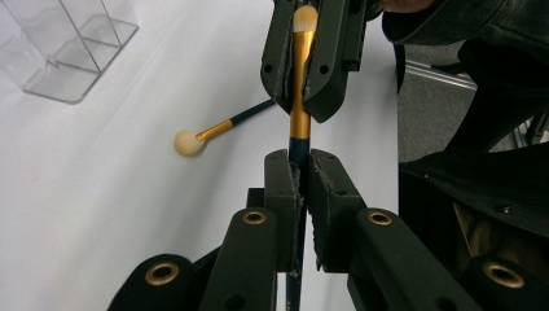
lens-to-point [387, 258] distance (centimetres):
5.6
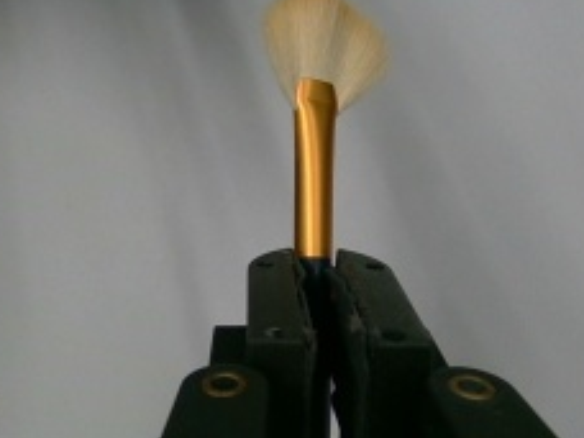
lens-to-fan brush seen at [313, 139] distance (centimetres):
9.2
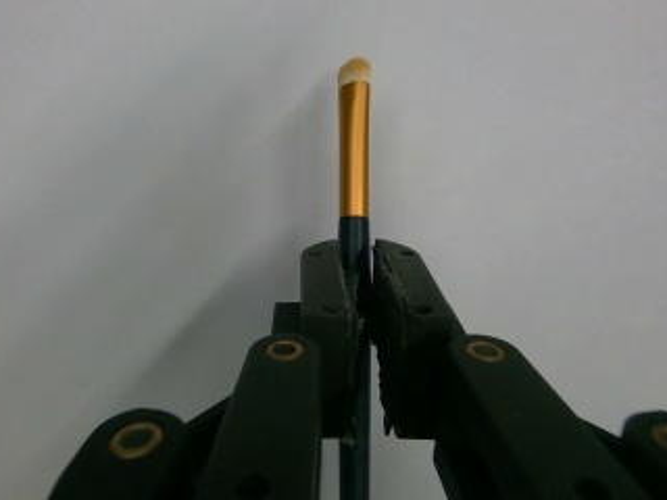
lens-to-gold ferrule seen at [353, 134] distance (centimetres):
9.2
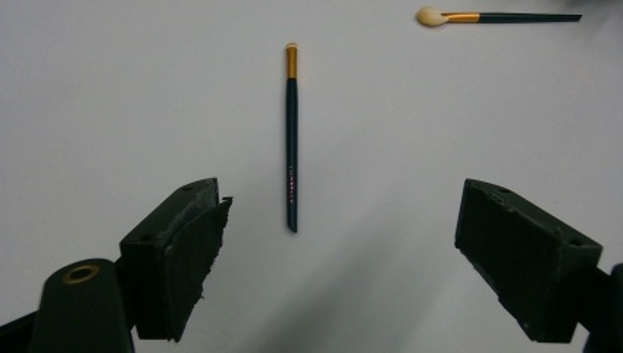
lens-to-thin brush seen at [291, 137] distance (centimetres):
19.1
